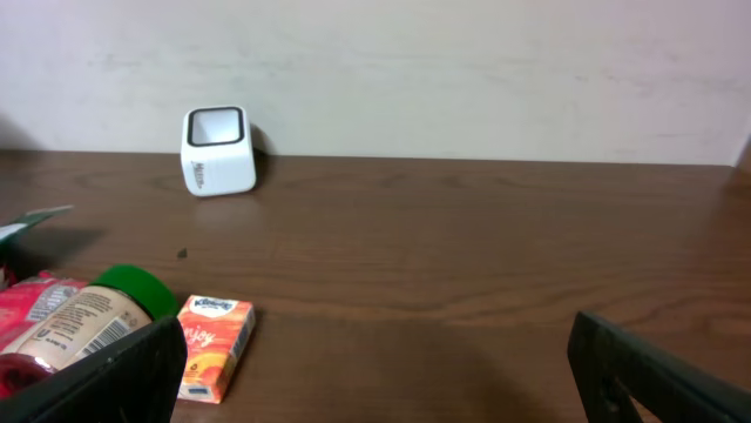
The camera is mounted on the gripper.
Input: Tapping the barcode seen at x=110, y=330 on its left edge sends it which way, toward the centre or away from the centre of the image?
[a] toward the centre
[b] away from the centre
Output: a
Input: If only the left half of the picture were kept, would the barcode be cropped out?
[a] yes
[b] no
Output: b
